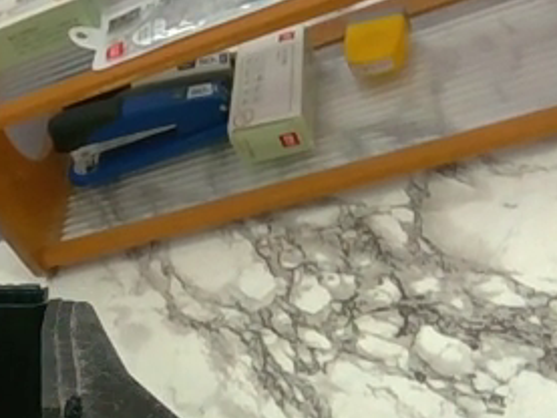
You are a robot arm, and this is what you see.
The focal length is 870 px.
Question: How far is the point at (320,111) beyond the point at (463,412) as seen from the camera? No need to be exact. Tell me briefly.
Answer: 8 inches.

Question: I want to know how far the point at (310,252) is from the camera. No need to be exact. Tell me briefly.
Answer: 24 inches, roughly.

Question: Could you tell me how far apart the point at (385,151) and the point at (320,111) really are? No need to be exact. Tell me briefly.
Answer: My estimate is 3 inches.

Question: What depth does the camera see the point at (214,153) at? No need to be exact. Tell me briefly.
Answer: Roughly 27 inches from the viewpoint.

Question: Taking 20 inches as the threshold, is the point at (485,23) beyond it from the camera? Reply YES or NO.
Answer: YES

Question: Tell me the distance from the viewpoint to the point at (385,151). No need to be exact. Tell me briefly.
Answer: It's about 25 inches away.

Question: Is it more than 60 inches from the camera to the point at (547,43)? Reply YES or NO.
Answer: NO

